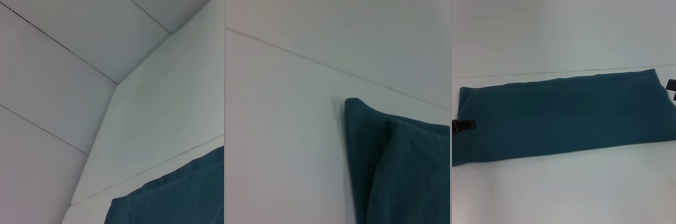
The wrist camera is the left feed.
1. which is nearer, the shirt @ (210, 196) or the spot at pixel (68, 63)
It's the shirt @ (210, 196).
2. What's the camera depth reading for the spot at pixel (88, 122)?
1177mm.
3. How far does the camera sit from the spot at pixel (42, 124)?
1067mm.
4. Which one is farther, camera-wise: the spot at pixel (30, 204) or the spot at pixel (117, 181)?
The farther one is the spot at pixel (30, 204).
